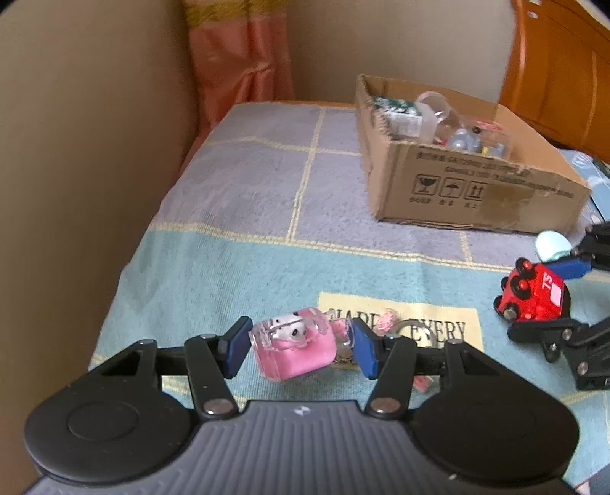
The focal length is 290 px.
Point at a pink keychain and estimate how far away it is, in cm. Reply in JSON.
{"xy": [293, 344], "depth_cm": 12.5}
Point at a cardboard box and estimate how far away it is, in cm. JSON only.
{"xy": [426, 184], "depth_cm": 20.3}
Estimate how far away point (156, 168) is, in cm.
52.9
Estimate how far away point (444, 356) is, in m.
0.084
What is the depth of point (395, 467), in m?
0.040
